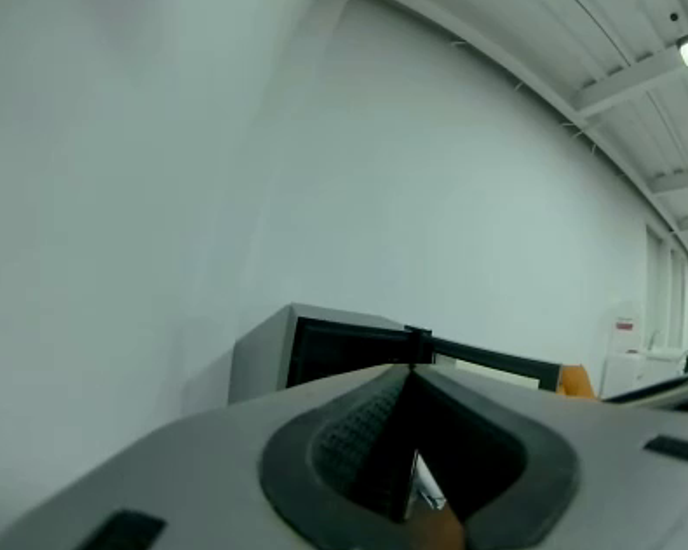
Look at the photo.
what depth is point column 211, row 291 at
Round it.
Answer:
87 centimeters.
What depth does the camera see the fridge @ column 342, row 347 at? Round it.
Answer:
73 centimeters.
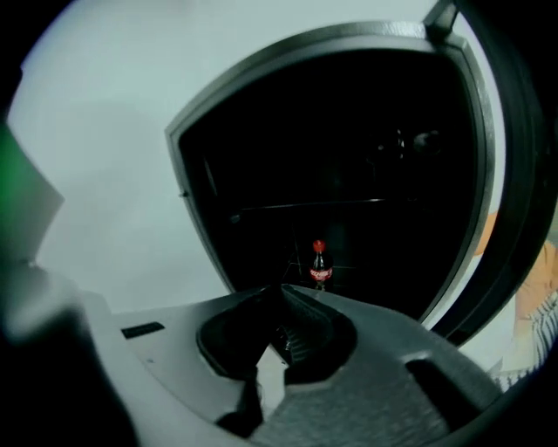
what depth is point column 230, row 285 at
Round it.
Answer:
24 centimeters.
What depth does the camera see point column 177, row 150 at? Round it.
Answer:
16 centimeters.
